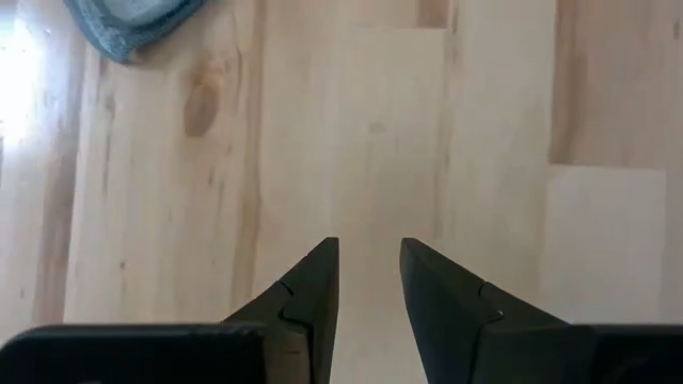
Forward distance along the tool axis, fingertips to the light blue microfiber towel at <122, 25> in cm? Digits only.
8.3

The gripper needs to line up with the light blue microfiber towel at <122, 25>; what side-to-side move does that take in cm?
left: 11.6

Determine, in the wrist camera frame, whether the TCP must shift up or down to point straight at the light blue microfiber towel at <122, 25>.
up

